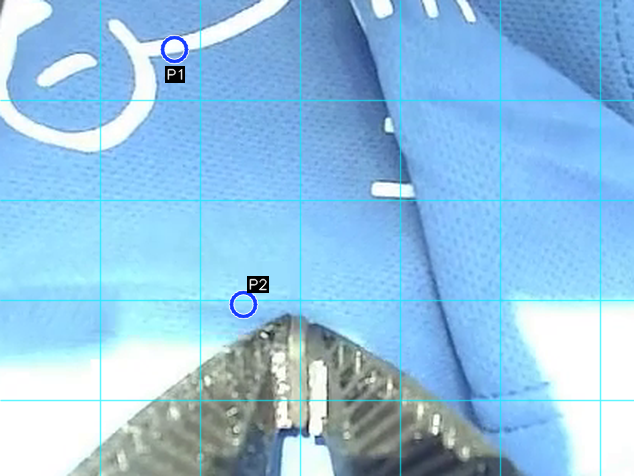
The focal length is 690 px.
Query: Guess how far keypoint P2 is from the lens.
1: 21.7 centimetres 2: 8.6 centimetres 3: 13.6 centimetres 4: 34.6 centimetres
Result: 3
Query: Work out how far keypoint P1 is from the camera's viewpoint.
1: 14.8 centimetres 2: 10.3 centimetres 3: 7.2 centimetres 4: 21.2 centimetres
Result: 1
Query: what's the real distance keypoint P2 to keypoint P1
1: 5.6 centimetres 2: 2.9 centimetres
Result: 1
